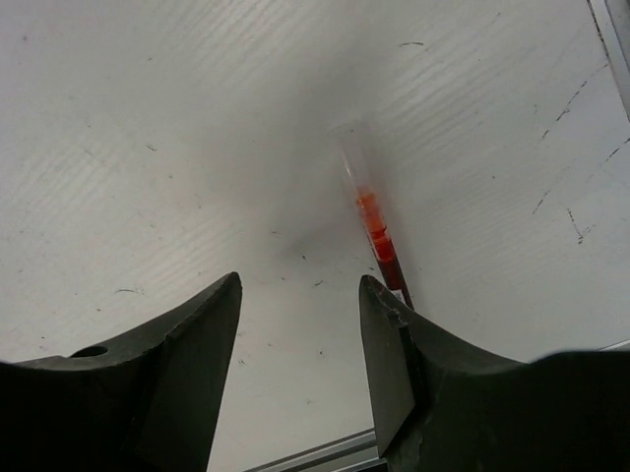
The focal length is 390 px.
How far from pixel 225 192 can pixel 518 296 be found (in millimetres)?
157

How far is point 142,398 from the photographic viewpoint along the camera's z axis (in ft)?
0.225

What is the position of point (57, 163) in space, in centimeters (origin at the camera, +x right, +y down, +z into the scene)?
(-11.7, -3.5, 17.3)

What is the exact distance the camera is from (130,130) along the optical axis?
0.162m

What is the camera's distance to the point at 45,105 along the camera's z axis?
158 mm

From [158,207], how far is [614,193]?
0.205 meters

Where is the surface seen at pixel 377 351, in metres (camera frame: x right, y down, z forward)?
(0.018, 0.032, 0.113)

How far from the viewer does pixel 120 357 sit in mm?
72

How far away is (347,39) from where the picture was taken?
0.453ft

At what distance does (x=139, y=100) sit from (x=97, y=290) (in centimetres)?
11.7

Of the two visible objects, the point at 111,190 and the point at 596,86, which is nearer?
the point at 596,86

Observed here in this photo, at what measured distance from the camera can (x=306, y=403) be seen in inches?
10.42

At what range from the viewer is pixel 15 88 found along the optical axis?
0.155m

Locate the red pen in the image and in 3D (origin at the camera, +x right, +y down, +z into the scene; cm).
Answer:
(374, 231), at (2.7, -0.5, 17.5)

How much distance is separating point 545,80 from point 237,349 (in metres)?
0.207

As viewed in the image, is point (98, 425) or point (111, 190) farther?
point (111, 190)

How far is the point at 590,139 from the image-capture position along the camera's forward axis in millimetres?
152

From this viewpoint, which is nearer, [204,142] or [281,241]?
[204,142]
